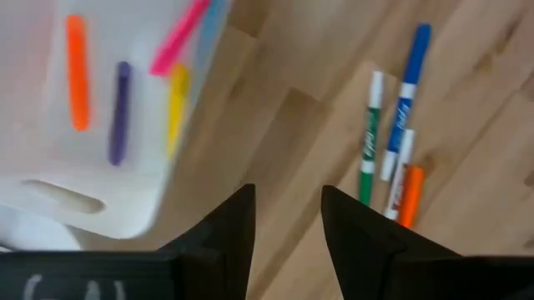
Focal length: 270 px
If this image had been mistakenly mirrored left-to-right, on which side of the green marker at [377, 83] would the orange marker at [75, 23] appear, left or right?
right
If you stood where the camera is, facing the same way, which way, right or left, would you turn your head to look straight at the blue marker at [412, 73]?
right
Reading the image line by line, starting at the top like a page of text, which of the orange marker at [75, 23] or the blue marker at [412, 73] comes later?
the blue marker
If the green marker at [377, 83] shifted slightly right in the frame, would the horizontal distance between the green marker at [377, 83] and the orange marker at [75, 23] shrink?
no
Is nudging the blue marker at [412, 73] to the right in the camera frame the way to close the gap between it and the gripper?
no
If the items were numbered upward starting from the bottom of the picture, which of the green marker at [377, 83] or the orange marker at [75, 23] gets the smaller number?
the green marker
